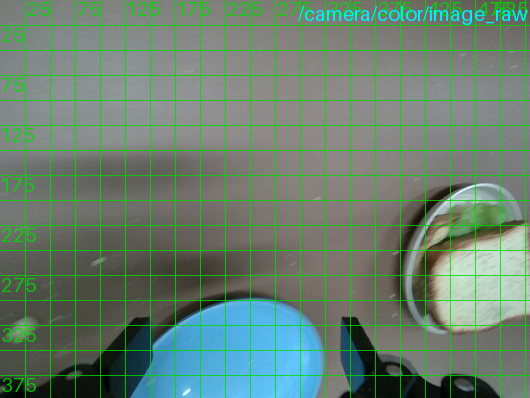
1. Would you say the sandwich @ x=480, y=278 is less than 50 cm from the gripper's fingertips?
yes
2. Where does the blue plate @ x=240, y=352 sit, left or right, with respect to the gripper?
left
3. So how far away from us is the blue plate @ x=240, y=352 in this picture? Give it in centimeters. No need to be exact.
33
